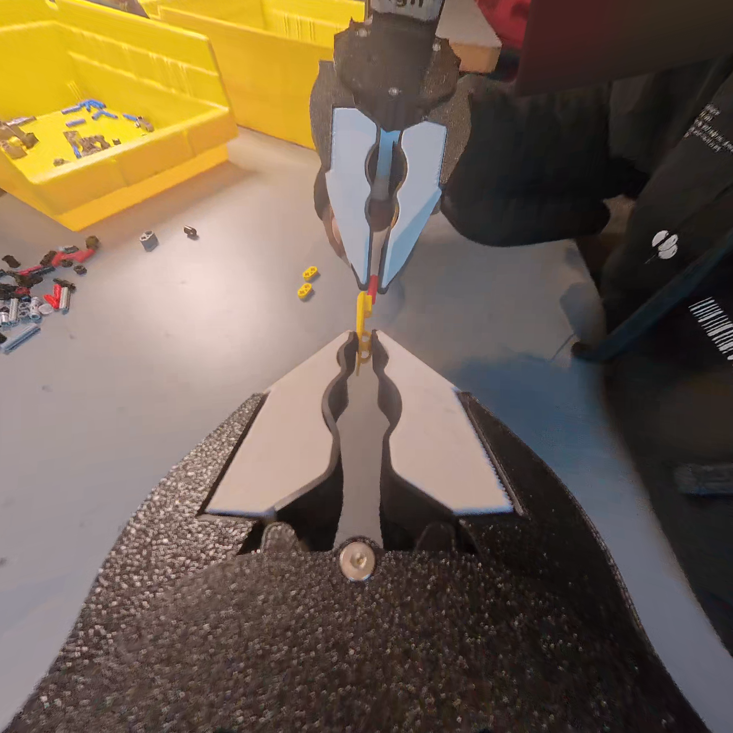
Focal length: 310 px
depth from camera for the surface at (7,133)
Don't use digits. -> three hundred forty-nine millimetres
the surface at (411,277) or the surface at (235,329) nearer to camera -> the surface at (235,329)
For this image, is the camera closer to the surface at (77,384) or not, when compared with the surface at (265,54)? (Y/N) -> Y
